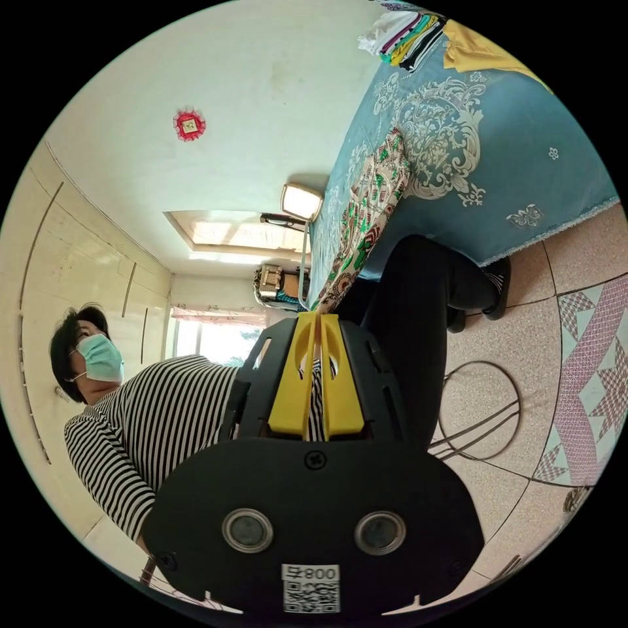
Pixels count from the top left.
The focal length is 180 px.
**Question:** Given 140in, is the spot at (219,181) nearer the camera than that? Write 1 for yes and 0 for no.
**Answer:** 1

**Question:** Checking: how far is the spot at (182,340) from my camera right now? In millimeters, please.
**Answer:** 4432mm or so.

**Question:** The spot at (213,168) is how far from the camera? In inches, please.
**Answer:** Roughly 54.1in from the viewpoint.

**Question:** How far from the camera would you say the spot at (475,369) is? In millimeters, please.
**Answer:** Somewhere near 771mm.

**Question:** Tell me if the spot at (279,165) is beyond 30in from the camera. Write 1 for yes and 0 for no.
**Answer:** 1

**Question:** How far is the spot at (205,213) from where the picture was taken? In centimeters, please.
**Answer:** Roughly 222.8cm.

